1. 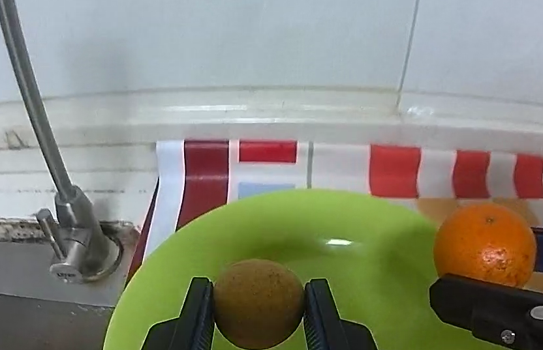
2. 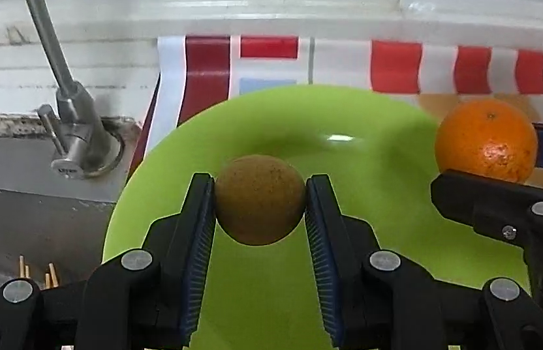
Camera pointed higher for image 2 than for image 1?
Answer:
No
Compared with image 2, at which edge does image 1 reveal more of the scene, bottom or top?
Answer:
Top
